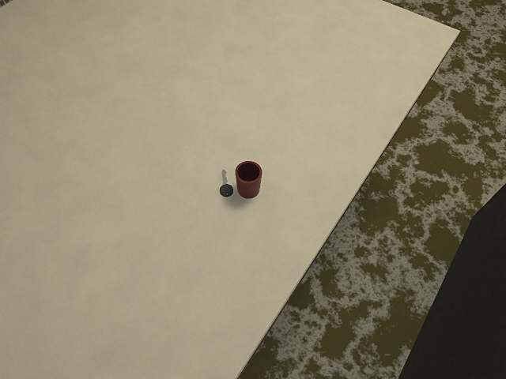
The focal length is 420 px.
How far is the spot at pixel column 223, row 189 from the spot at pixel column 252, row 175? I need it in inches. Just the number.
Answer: 2.2
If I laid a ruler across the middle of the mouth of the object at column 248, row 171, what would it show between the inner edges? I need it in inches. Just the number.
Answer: 1.5
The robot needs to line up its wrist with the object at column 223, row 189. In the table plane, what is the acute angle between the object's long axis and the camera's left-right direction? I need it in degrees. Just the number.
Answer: 73
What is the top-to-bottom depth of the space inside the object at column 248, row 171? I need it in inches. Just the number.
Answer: 1.9
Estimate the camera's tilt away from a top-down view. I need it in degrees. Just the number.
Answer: 31
